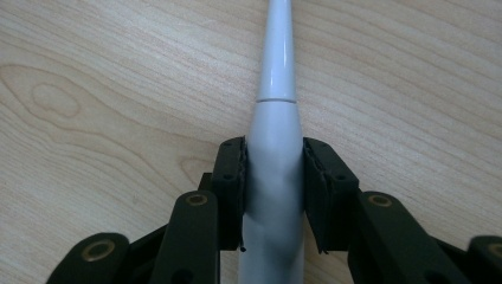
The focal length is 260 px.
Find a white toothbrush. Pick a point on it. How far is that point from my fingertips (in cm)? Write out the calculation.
Where the fingertips would meet: at (270, 156), depth ≈ 11.2 cm
White toothbrush: at (272, 118), depth ≈ 8.6 cm
Forward = object depth - fingertip depth = 8.6 - 11.2 = -2.6 cm
Right of the fingertips ≈ -0.1 cm
Down from the fingertips ≈ -1.4 cm
Straight-line distance = √(forward² + right² + down²) = √((-2.6)² + (-0.1)² + (-1.4)²) = 3.0 cm
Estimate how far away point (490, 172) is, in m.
0.11
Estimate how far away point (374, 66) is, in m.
0.11
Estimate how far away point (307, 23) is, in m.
0.11
